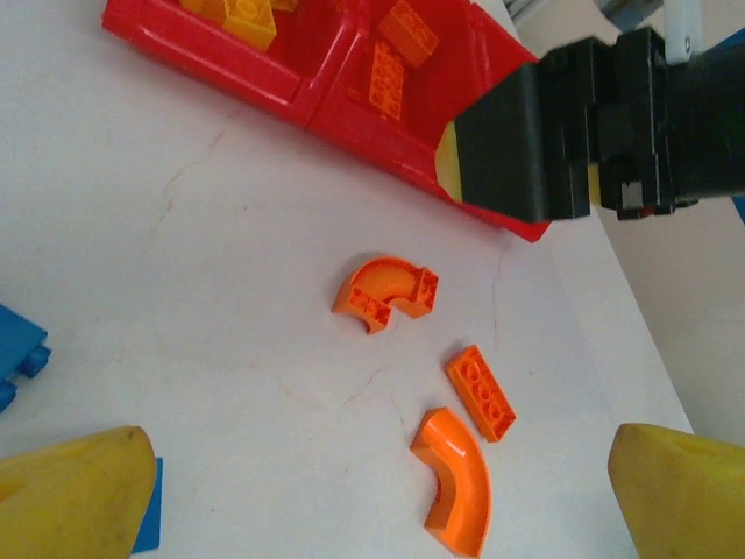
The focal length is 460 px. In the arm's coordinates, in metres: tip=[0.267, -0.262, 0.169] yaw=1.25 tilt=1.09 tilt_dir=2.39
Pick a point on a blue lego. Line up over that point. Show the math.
Blue lego: at (25, 355)
Spot straight below the gripper: (165, 488)
Gap right in the picture ≈ -0.064 m
Gap up in the picture ≈ 0.039 m
Picture right, in the arm's axes = (cos(yaw), sin(yaw)) = (cos(1.25), sin(1.25)) = (0.315, 0.949)
Picture up, in the arm's axes = (-sin(yaw), cos(yaw)) = (-0.949, 0.315)
Move = gap right × picture right + gap up × picture up = -0.064 × (0.315, 0.949) + 0.039 × (-0.949, 0.315) = (-0.057, -0.048) m
New position = tip + move = (0.267, -0.262) + (-0.057, -0.048) = (0.210, -0.310) m
Distance to move = √((-0.057)² + (-0.048)²) = 0.075 m
Already lined up (within 0.02 m)? 0.075 ≥ 0.02, so no
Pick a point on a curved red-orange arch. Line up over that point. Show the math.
Curved red-orange arch: at (389, 282)
Spot straight below the gripper: (165, 488)
Gap right in the picture ≈ 0.117 m
Gap up in the picture ≈ 0.132 m
Picture right, in the arm's axes = (cos(yaw), sin(yaw)) = (cos(1.25), sin(1.25)) = (0.315, 0.949)
Picture up, in the arm's axes = (-sin(yaw), cos(yaw)) = (-0.949, 0.315)
Move = gap right × picture right + gap up × picture up = 0.117 × (0.315, 0.949) + 0.132 × (-0.949, 0.315) = (-0.088, 0.153) m
New position = tip + move = (0.267, -0.262) + (-0.088, 0.153) = (0.179, -0.109) m
Distance to move = √((-0.088)² + 0.153²) = 0.177 m
Already lined up (within 0.02 m)? 0.177 ≥ 0.02, so no
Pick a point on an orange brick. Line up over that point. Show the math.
Orange brick: at (469, 373)
Spot straight below the gripper: (165, 488)
Gap right in the picture ≈ 0.191 m
Gap up in the picture ≈ 0.081 m
Picture right, in the arm's axes = (cos(yaw), sin(yaw)) = (cos(1.25), sin(1.25)) = (0.315, 0.949)
Picture up, in the arm's axes = (-sin(yaw), cos(yaw)) = (-0.949, 0.315)
Move = gap right × picture right + gap up × picture up = 0.191 × (0.315, 0.949) + 0.081 × (-0.949, 0.315) = (-0.017, 0.207) m
New position = tip + move = (0.267, -0.262) + (-0.017, 0.207) = (0.250, -0.055) m
Distance to move = √((-0.017)² + 0.207²) = 0.208 m
Already lined up (within 0.02 m)? 0.208 ≥ 0.02, so no
